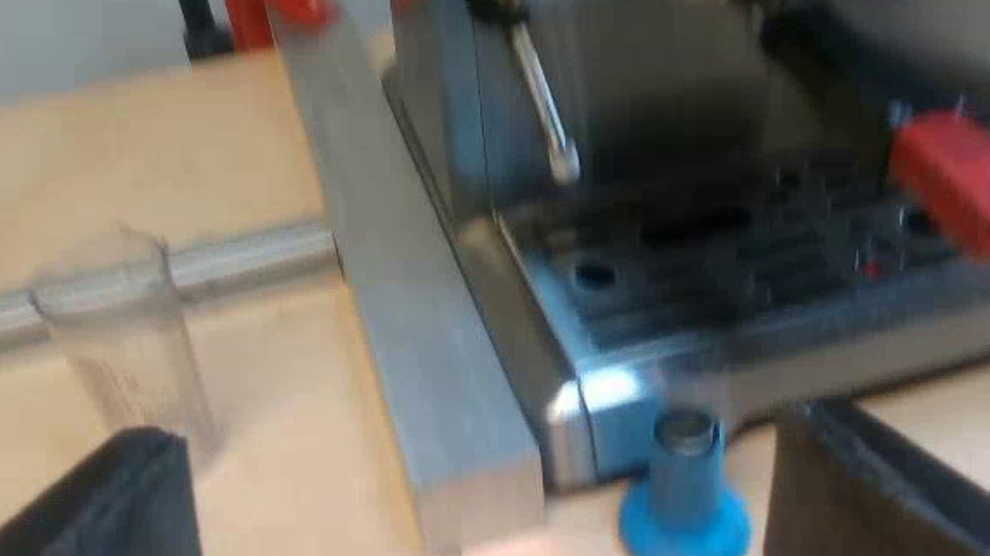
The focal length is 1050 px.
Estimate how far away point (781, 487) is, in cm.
11.6
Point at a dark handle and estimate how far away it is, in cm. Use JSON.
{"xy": [843, 56], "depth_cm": 32.4}
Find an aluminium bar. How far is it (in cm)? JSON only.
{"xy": [401, 316], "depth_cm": 46.0}
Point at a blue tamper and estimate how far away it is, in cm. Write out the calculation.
Position in the image: (683, 497)
Endpoints: (623, 495), (741, 495)
Apparent size = 741 - 623 = 118 px
Physical size ≈ 4.6 cm
Depth = focal length × physical size / apparent size = 1050 × 4.6 / 118 = 40.9 cm
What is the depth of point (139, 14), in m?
1.165
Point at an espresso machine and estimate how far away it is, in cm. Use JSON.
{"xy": [644, 125], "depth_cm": 48.9}
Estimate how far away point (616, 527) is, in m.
0.423
